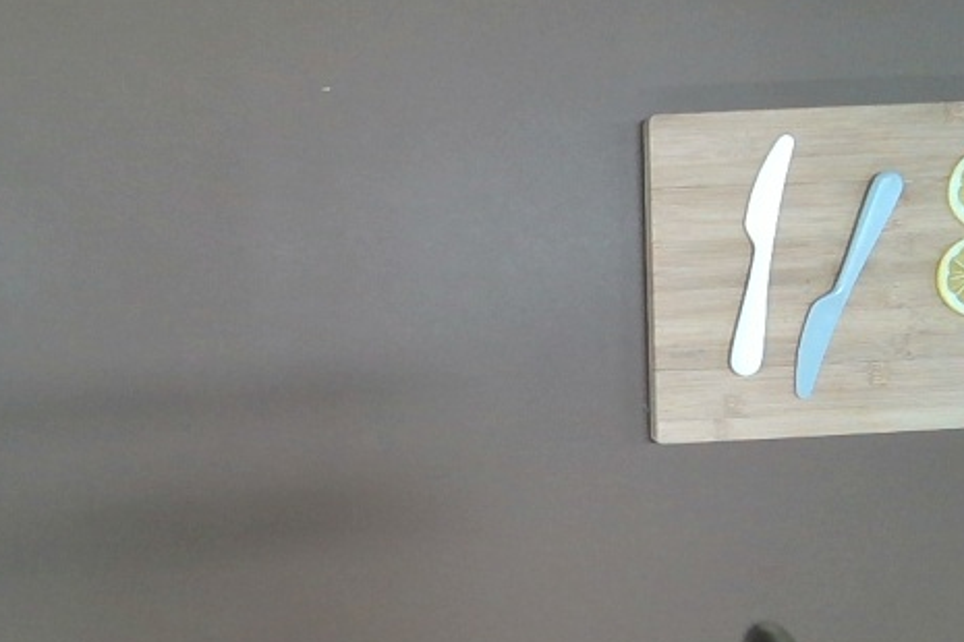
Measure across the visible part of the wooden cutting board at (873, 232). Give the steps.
Actual size ≈ 23.4 cm
Edges: (869, 105), (881, 430)
Size in pixels = √((881 - 869)² + (430 - 105)²) = 325 px
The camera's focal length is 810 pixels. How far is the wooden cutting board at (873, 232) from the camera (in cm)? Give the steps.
Depth = focal length × actual size / size in pixels = 810 × 23.4 / 325 = 58.3 cm
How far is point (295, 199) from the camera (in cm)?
57.8
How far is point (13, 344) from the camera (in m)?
0.585
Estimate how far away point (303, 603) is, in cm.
60.8
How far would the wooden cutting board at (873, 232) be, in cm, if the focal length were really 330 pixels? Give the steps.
Depth = focal length × actual size / size in pixels = 330 × 23.4 / 325 = 23.8 cm
